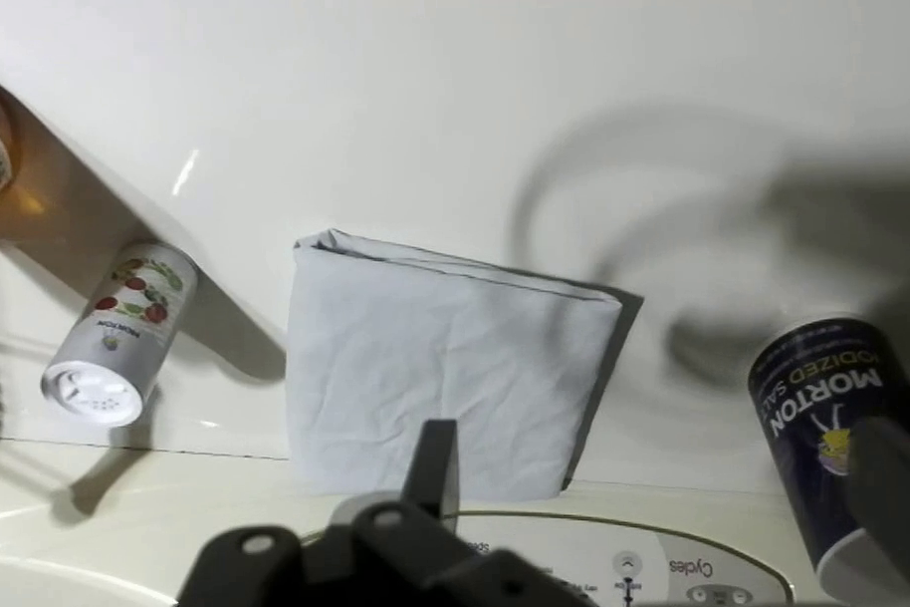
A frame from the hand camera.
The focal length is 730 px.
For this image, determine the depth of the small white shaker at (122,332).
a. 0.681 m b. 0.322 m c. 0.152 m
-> b
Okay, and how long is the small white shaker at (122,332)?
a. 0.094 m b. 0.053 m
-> a
